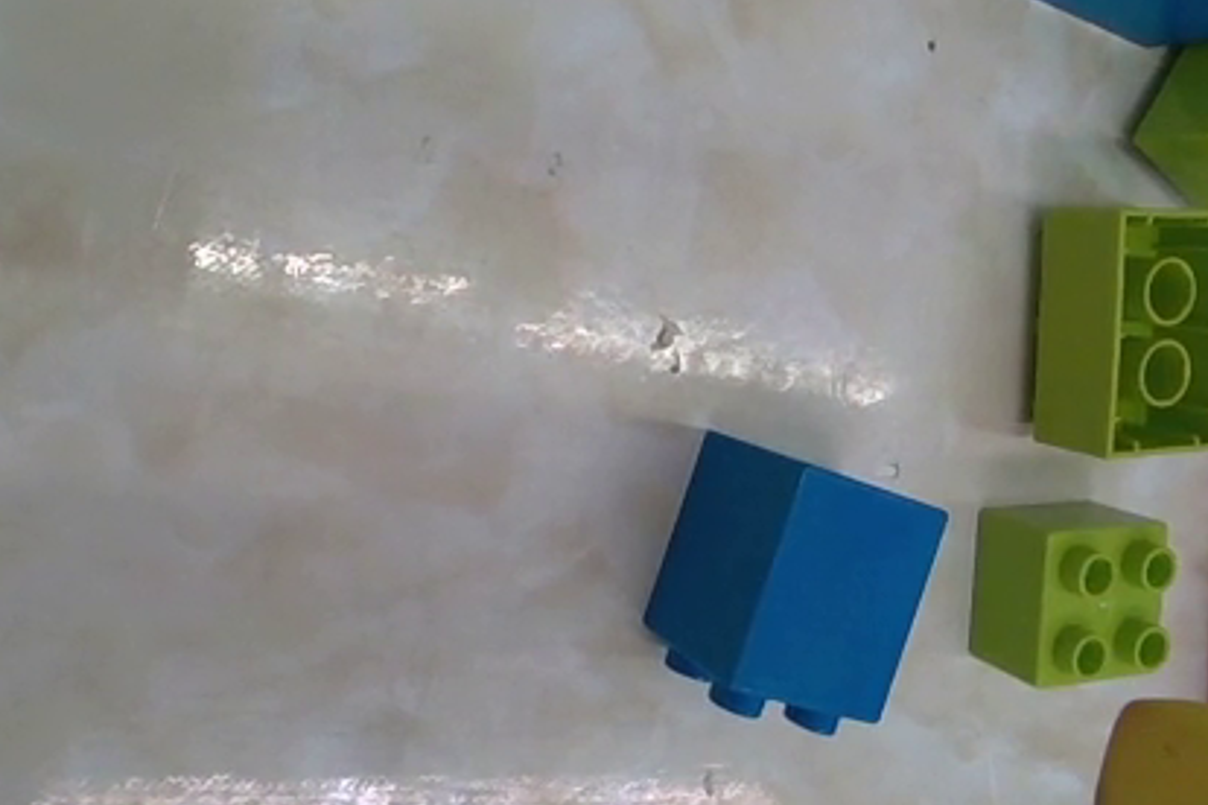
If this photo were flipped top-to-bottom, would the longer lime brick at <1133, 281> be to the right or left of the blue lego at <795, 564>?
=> right
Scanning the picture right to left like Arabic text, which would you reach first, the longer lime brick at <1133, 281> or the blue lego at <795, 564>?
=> the longer lime brick
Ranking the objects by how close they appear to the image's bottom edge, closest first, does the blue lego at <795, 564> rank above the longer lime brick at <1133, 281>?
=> yes
